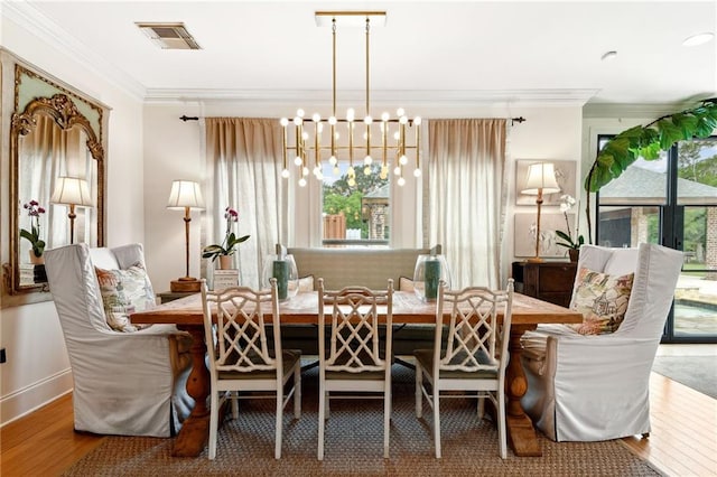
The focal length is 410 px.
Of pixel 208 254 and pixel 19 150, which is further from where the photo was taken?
pixel 208 254

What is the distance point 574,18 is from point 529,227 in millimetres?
2106

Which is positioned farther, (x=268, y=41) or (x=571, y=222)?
(x=571, y=222)

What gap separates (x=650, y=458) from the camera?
2217 millimetres

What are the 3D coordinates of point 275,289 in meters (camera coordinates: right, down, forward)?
(-0.42, 0.26, 2.09)

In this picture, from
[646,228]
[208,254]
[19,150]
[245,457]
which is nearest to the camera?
[245,457]

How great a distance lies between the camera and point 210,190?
14.1 ft

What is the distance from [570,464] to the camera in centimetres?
216

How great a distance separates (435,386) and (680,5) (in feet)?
9.57

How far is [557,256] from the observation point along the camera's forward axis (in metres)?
4.38

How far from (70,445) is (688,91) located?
6043 millimetres

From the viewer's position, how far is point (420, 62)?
139 inches

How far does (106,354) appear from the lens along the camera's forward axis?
2.43 m

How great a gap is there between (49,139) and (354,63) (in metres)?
2.43

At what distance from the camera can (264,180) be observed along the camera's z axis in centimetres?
427

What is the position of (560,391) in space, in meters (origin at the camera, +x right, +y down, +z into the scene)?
(1.15, 0.87, 2.35)

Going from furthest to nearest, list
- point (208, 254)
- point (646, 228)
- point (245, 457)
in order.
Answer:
point (646, 228)
point (208, 254)
point (245, 457)

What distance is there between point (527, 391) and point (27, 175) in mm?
3582

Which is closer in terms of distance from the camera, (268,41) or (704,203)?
(268,41)

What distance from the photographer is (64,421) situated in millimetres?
2650

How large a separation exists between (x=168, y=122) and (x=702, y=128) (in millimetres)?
5358

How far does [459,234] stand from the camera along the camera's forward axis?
14.1 ft

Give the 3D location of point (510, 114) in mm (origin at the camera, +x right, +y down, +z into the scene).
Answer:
(1606, -1310, 4352)
